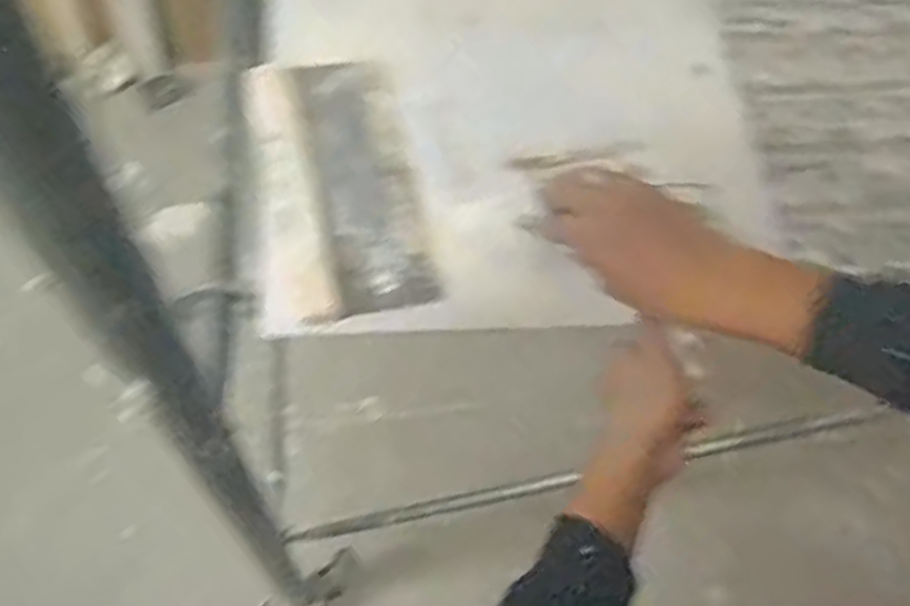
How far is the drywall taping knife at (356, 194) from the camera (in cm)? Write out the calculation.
Edges: (343, 62), (343, 320)
Physical size across the line of sight ≈ 21.2 cm
Size in pixels = 320 - 62 = 258 px
Focal length ≈ 830 px
Depth = focal length * physical size / size in pixels = 830 * 21.2 / 258 = 68.2 cm
